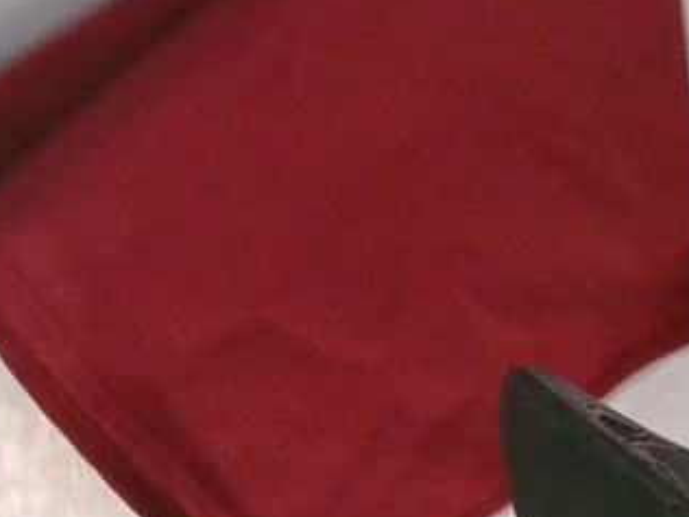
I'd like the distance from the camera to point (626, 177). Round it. 37 cm
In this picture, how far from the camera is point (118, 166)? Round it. 22 cm
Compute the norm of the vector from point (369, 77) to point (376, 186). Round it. 3 cm
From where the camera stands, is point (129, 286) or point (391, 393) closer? point (129, 286)
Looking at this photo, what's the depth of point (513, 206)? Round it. 33 cm
